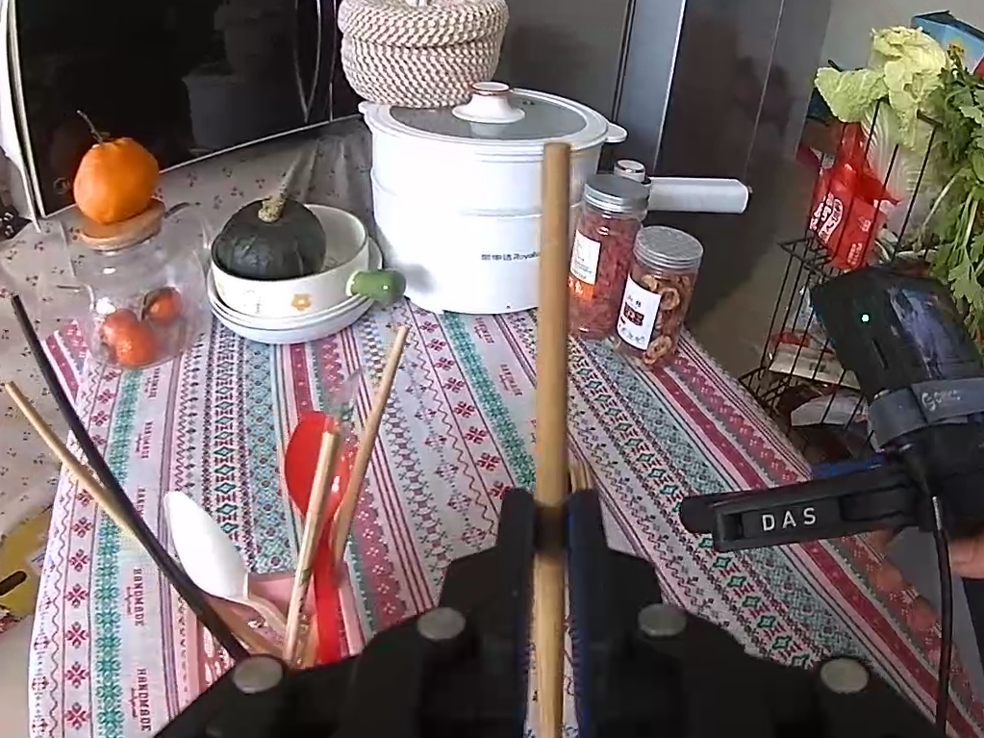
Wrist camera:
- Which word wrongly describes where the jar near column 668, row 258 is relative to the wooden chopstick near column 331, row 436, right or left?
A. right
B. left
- B
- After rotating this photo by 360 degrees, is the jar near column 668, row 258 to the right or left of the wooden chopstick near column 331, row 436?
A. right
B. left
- A
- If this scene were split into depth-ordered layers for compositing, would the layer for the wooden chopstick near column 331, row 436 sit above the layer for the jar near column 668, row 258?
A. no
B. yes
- B
